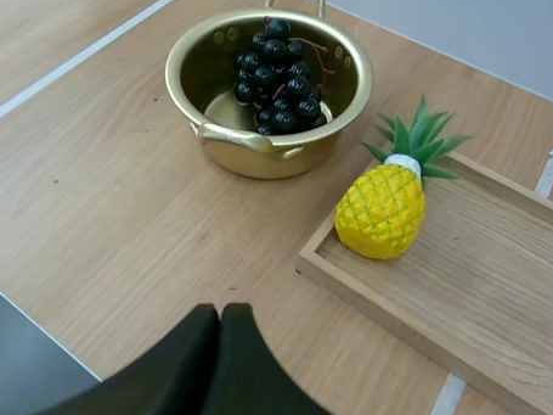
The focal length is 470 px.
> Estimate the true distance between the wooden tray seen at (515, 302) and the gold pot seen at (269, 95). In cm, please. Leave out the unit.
24.8
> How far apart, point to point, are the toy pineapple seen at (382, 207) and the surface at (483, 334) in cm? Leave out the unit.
11.4
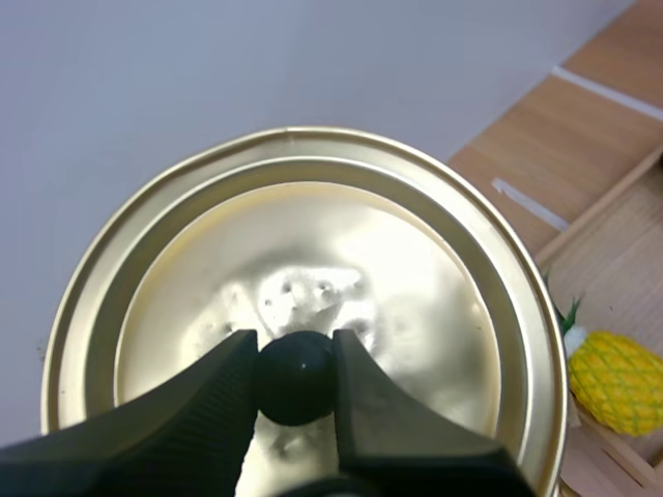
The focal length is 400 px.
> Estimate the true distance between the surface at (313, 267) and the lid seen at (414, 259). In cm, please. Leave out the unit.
4.0
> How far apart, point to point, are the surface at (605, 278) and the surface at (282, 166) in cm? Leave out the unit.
31.4
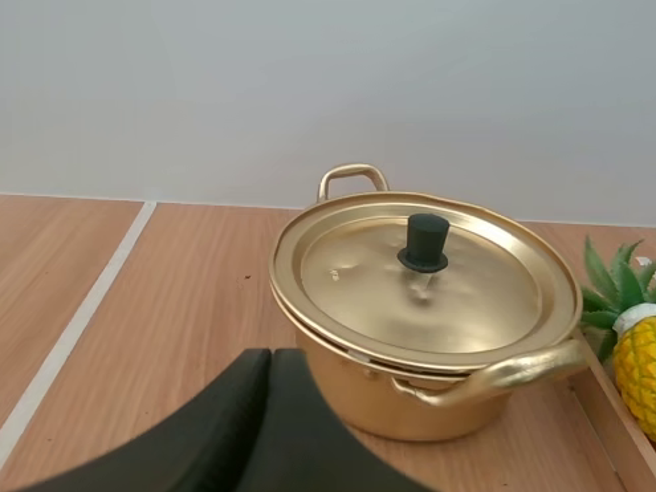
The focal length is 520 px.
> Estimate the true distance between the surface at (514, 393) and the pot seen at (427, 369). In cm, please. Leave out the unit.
12.2
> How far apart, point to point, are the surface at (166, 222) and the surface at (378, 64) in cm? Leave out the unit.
23.0
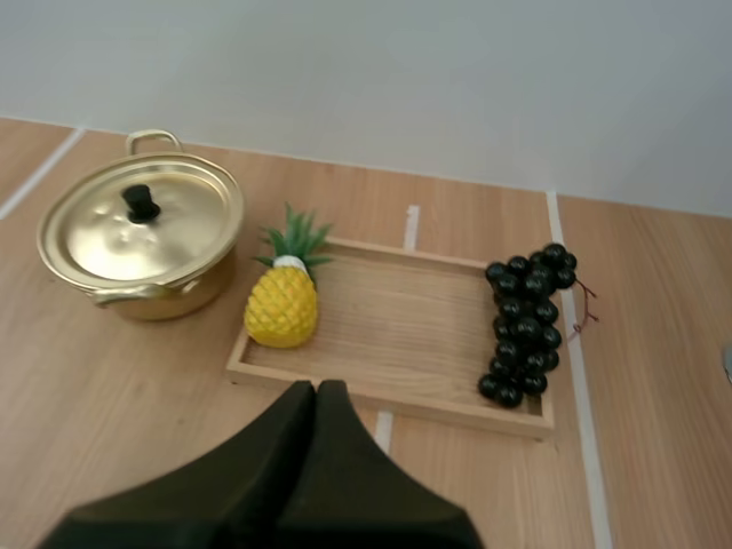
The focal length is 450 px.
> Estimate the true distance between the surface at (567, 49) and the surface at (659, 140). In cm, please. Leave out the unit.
14.4
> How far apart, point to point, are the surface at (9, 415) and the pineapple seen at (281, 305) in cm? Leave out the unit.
24.4
